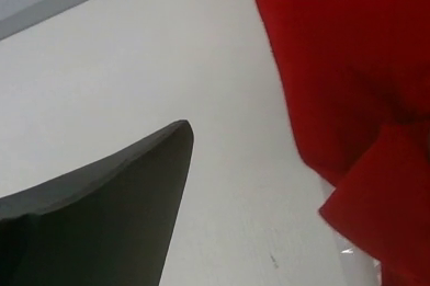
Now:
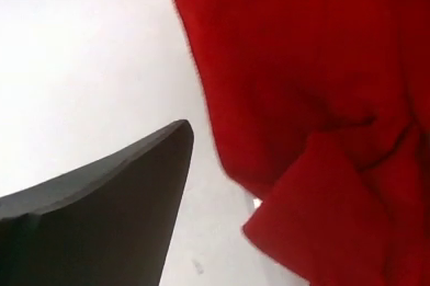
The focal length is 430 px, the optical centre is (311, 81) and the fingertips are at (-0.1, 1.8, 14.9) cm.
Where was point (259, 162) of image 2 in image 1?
[334, 153]
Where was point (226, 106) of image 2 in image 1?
[304, 101]
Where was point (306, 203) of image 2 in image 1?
[378, 189]
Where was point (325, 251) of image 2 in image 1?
[397, 234]
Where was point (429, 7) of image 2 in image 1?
out of view
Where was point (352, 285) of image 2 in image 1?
[425, 268]
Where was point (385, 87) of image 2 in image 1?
out of view
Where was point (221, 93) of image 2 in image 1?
[299, 89]
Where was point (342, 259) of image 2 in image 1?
[415, 242]
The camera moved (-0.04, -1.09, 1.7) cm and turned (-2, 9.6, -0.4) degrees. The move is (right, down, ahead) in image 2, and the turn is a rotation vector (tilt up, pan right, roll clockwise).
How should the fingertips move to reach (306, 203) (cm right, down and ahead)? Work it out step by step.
In image 1: (378, 189)
Lens distortion: small
Without the rotation = (378, 189) rotated by (2, -9.6, 0.4) degrees = (304, 172)
Disparity in y = 172 − 203 = -31 px
Pixels from centre = 172 − 81 = 91 px
Depth = (focal length × move down − pixels from centre × move ahead) ÷ disparity = (430 × (-1.09) − 91 × 1.7) ÷ (-31) = (-468.7 − 154.7) ÷ (-31) = -623.4 ÷ (-31) = 20.1 cm
Right of the camera = (x − centre x) × depth ÷ focal length = (306 − 311) × 20.1 ÷ 430 = -0.2 cm
Down from the camera = (y − centre y) × depth ÷ focal length = (203 − 81) × 20.1 ÷ 430 = 5.7 cm
From the fingertips = (right, down, depth) − fingertips = (-0.2, 5.7, 20.1) − (-0.1, 1.8, 14.9) = (-0.1, 3.9, 5.2) cm
Would closing now pinch that exact spot? no
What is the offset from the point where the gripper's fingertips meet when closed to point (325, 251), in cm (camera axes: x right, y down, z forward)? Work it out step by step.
In image 1: (397, 234)
Lens distortion: small
Without the rotation = (397, 234) rotated by (2, -9.6, 0.4) degrees = (322, 215)
Disparity in y = 215 − 251 = -36 px
Pixels from centre = 215 − 81 = 134 px
Depth = (focal length × move down − pixels from centre × move ahead) ÷ disparity = (430 × (-1.09) − 134 × 1.7) ÷ (-36) = (-468.7 − 227.8) ÷ (-36) = -696.5 ÷ (-36) = 19.3 cm
Right of the camera = (x − centre x) × depth ÷ focal length = (325 − 311) × 19.3 ÷ 430 = 0.6 cm
Down from the camera = (y − centre y) × depth ÷ focal length = (251 − 81) × 19.3 ÷ 430 = 7.6 cm
From the fingertips = (right, down, depth) − fingertips = (0.6, 7.6, 19.3) − (-0.1, 1.8, 14.9) = (0.7, 5.8, 4.4) cm
Would closing now pinch that exact spot? no
